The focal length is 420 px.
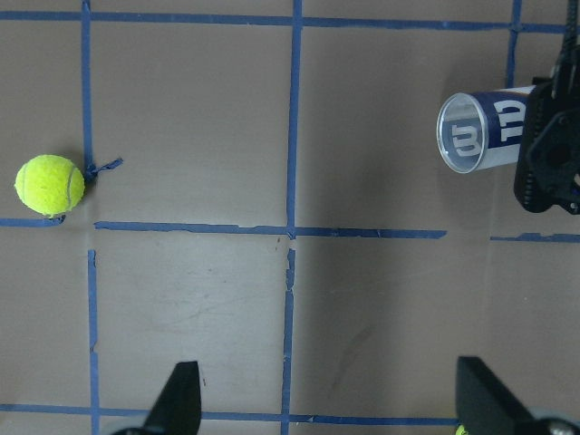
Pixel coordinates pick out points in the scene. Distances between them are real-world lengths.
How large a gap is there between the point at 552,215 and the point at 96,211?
21.35 inches

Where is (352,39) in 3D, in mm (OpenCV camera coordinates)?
(67, -201, 474)

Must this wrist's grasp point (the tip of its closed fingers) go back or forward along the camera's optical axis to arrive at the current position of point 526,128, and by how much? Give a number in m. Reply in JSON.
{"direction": "forward", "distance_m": 0.155}

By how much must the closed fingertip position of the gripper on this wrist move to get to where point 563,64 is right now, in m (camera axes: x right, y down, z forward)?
(0.192, -0.173, 0.155)

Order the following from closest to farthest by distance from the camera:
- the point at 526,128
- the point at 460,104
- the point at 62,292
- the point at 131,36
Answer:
the point at 526,128 < the point at 460,104 < the point at 131,36 < the point at 62,292

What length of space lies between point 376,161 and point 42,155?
375 mm

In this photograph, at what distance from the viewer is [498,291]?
1.668 ft

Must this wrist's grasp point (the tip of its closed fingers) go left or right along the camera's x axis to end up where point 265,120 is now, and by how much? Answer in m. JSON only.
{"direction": "left", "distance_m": 0.044}

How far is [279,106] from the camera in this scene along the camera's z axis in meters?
0.484

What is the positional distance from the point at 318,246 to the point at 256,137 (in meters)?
0.148

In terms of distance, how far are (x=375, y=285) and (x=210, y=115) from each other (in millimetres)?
282

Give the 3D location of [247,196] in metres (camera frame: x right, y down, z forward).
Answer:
(-0.055, -0.024, 0.497)

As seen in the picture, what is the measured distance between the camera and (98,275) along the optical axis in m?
0.509

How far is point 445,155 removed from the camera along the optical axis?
43.3 centimetres

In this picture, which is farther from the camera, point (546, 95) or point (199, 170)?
point (199, 170)

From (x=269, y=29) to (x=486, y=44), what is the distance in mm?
245

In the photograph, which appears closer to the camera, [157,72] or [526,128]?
[526,128]

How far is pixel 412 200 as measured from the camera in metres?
0.496

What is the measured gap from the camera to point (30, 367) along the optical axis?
0.524 metres

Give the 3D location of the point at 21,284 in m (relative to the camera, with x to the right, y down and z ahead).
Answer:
(-0.334, 0.083, 0.511)

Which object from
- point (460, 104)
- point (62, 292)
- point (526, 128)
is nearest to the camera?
point (526, 128)

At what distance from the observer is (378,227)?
50.0cm

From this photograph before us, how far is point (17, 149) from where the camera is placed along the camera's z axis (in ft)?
1.612

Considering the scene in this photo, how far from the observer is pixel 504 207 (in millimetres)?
496

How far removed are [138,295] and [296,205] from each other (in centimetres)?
22.4

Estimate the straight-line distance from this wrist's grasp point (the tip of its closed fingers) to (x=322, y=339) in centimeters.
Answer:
37.0

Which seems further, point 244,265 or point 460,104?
point 244,265
